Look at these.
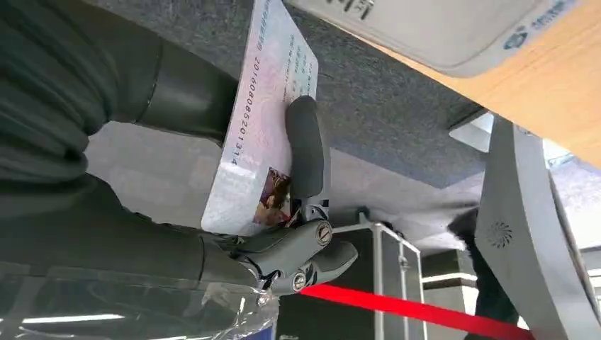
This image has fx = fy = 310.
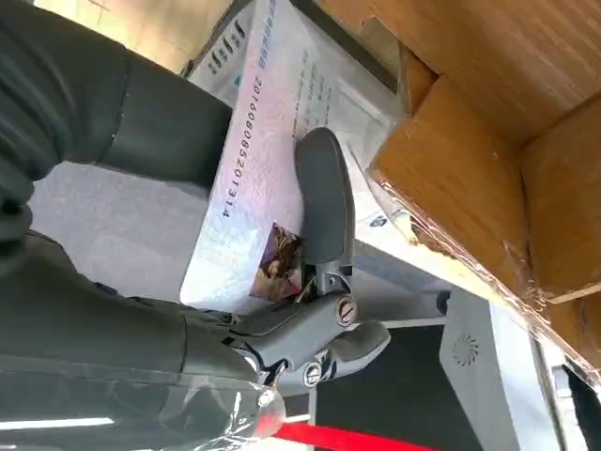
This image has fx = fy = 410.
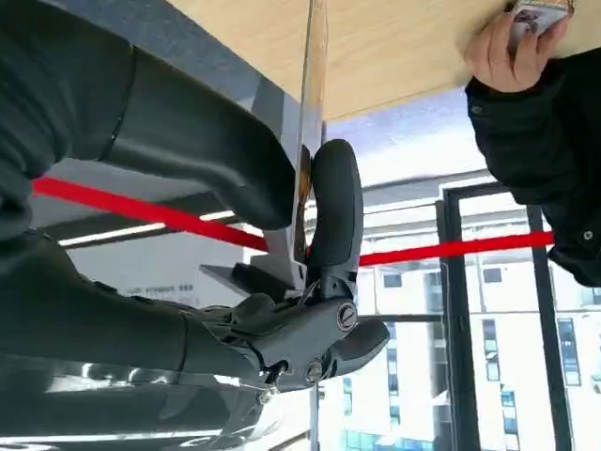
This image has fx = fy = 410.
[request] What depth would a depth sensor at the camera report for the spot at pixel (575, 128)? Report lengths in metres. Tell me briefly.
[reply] Approximately 0.638 meters.
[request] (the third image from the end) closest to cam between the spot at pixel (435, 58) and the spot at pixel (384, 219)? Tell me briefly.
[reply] The spot at pixel (435, 58), by the look of it.
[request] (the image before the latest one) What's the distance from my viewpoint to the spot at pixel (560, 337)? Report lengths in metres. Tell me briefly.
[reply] Around 0.100 meters.
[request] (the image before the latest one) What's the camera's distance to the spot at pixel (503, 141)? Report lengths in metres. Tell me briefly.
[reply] It's about 0.126 meters away.
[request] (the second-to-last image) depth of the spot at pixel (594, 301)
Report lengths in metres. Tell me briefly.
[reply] I'd say 0.107 meters.
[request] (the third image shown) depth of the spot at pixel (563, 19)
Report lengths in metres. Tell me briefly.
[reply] I'd say 0.410 meters.
